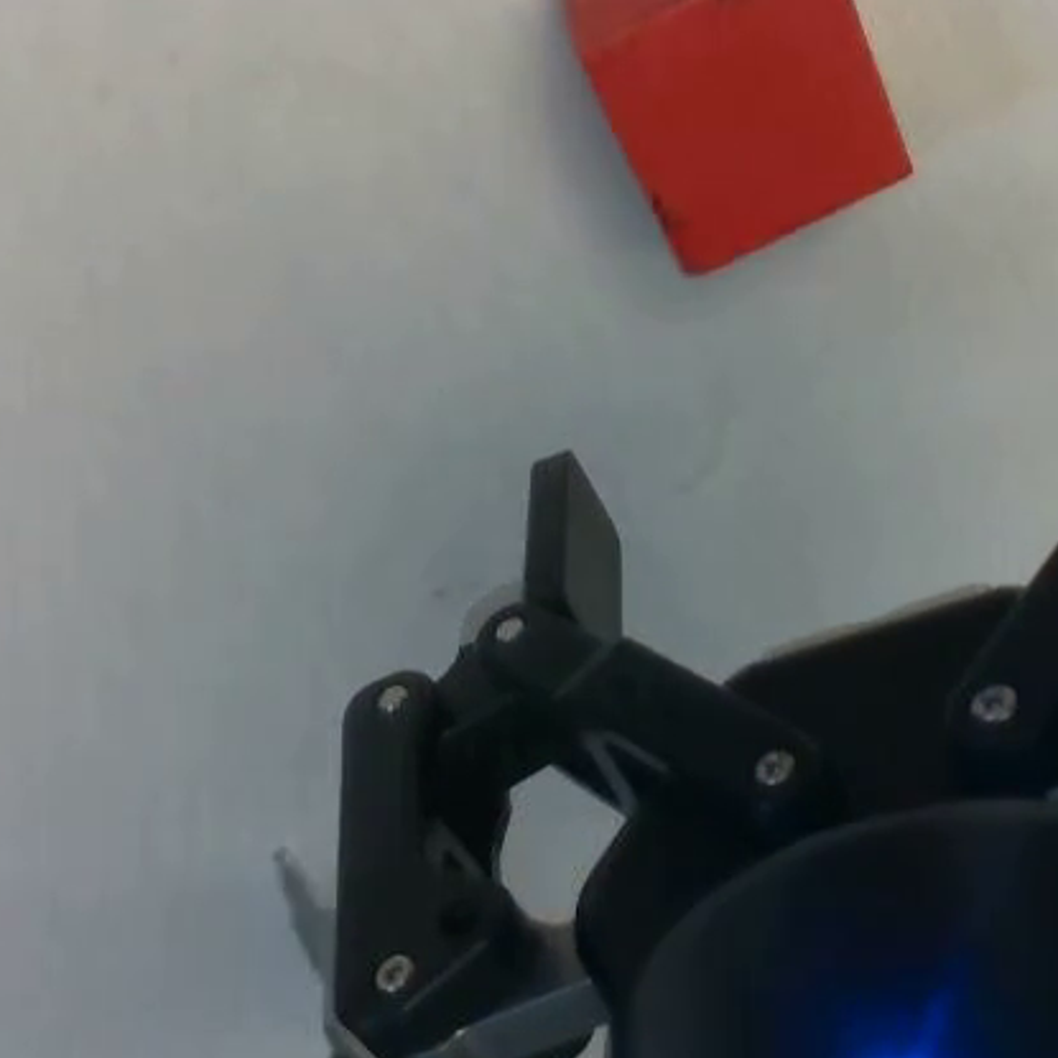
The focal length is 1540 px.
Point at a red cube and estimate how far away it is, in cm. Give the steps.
Pixel: (730, 103)
Edge pixels: (611, 129), (867, 36)
Span in the image = √((867 - 611)² + (129 - 36)²) = 272 px
Real span ≈ 4.9 cm
Depth = focal length · real span / span in the image = 1540 · 4.9 / 272 = 27.7 cm
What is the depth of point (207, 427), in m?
0.365
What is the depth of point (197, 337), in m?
0.351
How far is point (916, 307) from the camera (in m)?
0.369
